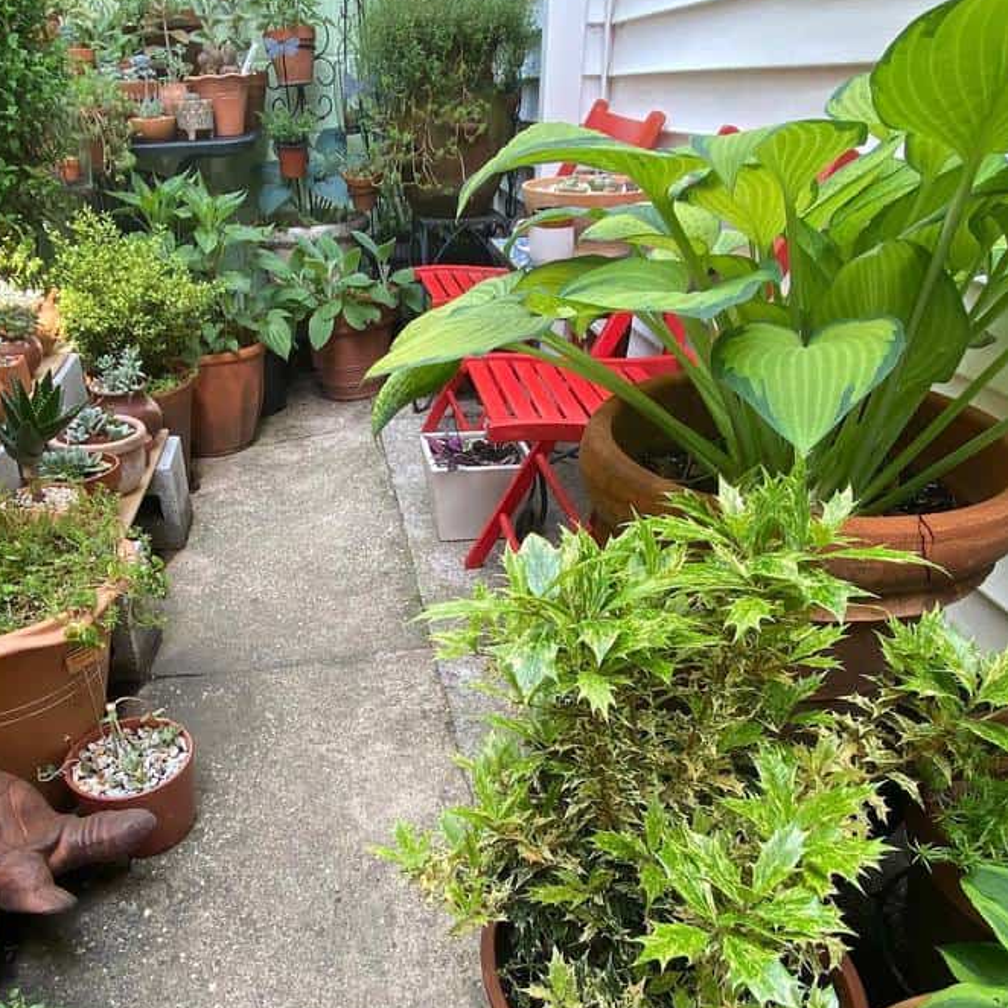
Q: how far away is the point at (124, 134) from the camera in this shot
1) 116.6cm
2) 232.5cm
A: 2) 232.5cm
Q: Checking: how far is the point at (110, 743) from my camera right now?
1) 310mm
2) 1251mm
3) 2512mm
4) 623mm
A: 2) 1251mm
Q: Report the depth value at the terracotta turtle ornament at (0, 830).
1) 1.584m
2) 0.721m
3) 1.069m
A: 3) 1.069m
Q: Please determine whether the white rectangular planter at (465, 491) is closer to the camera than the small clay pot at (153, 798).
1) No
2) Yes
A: 1) No
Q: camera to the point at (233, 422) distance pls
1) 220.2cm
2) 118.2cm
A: 1) 220.2cm
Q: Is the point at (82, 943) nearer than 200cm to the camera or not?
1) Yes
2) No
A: 1) Yes
